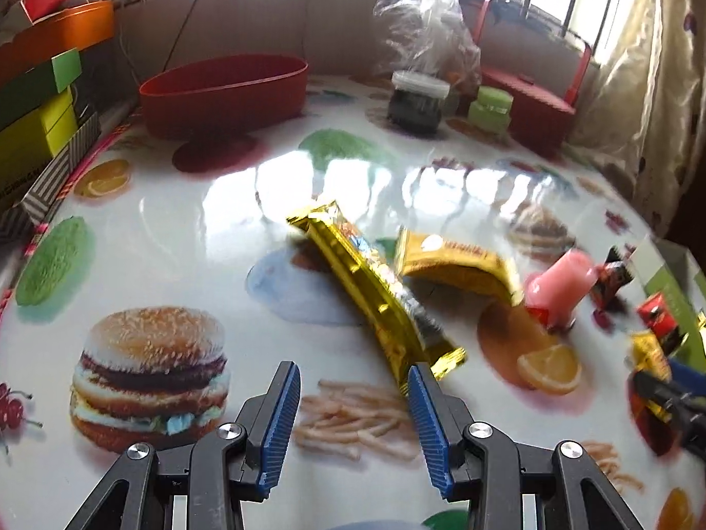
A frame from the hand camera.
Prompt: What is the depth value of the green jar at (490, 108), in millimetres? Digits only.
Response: 335

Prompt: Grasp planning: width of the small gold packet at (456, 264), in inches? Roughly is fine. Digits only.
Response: 1

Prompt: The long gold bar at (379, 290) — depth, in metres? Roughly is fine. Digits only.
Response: 0.15

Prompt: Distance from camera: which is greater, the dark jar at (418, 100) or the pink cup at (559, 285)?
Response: dark jar

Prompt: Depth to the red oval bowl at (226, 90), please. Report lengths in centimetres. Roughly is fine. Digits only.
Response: 24

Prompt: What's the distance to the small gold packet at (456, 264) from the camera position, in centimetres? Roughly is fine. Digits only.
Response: 17

